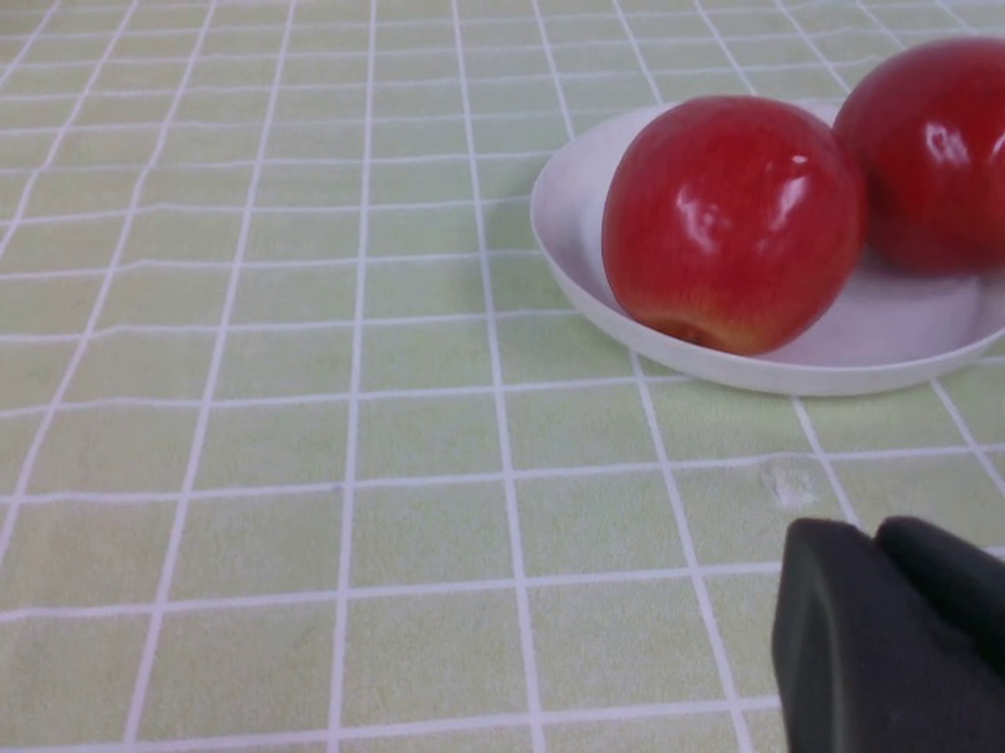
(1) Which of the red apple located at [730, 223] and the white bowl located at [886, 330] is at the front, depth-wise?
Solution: The red apple
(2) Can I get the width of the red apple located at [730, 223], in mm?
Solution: 80 millimeters
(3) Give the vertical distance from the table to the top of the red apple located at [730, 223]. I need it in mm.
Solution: 81 millimeters
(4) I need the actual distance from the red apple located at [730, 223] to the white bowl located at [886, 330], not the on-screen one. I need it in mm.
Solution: 92 millimeters
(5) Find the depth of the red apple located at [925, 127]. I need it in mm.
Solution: 309 millimeters
